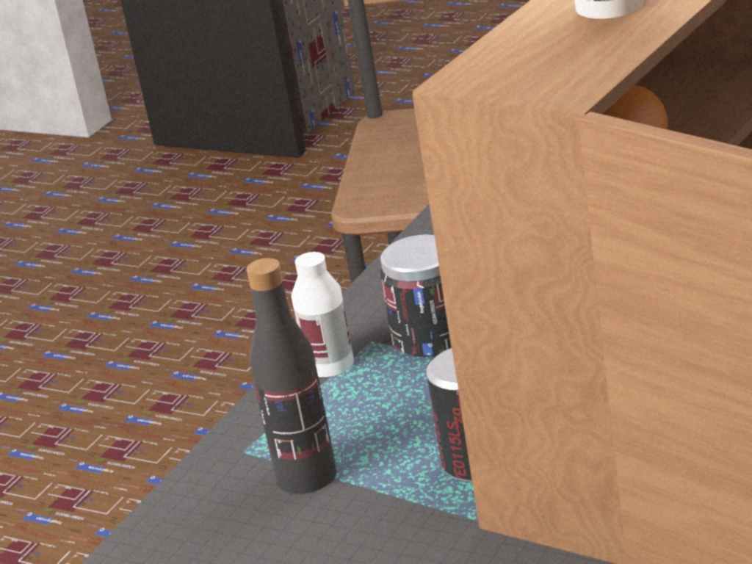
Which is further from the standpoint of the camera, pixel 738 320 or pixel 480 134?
pixel 480 134

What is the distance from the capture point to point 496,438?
5.201ft

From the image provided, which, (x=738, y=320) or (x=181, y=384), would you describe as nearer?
(x=738, y=320)

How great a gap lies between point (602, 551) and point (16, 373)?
217.3 centimetres

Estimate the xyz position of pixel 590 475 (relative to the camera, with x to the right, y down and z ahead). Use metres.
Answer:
(0.180, 0.163, 1.545)

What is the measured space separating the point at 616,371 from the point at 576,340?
0.044 meters

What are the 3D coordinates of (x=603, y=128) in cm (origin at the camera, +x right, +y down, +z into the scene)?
(16.7, -11.3, 134.9)

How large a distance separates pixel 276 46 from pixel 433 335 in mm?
2296

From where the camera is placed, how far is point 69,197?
4247 millimetres

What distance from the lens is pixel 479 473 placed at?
1.617 meters

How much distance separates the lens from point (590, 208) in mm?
1397

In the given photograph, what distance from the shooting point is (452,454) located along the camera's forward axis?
5.590 ft

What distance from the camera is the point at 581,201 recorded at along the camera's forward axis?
4.624ft

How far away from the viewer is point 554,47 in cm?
149.0

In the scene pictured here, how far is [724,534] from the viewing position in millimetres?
1454

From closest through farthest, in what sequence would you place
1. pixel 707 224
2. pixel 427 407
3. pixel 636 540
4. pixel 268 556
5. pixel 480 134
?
pixel 707 224, pixel 480 134, pixel 636 540, pixel 268 556, pixel 427 407

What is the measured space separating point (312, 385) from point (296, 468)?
0.282 feet
